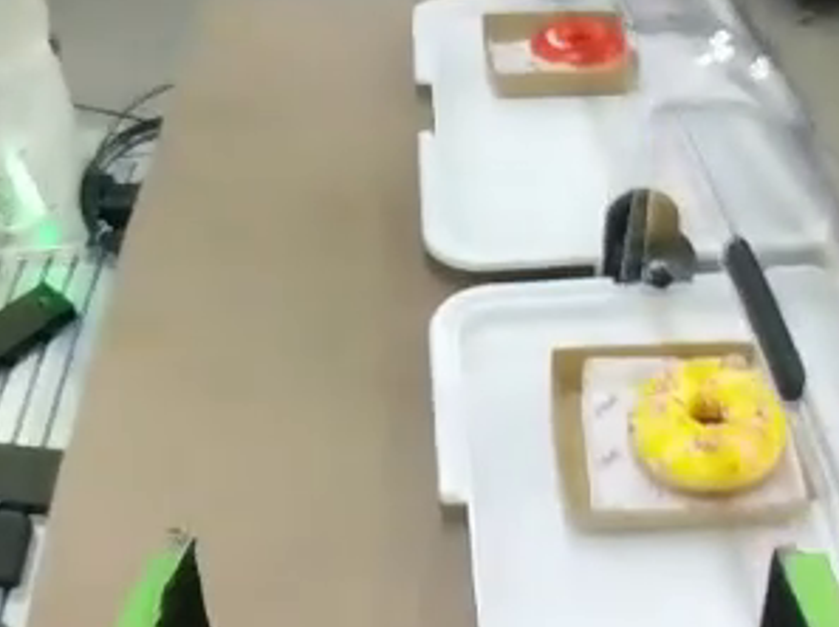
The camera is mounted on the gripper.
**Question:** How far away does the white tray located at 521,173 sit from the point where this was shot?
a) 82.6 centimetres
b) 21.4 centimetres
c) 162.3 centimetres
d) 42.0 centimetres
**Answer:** a

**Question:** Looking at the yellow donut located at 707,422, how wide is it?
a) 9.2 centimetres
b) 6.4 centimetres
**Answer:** a

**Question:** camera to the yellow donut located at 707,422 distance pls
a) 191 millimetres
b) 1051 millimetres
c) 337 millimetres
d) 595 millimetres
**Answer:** d

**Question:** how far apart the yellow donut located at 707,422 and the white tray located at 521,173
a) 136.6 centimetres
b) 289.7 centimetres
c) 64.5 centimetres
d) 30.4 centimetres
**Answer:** d

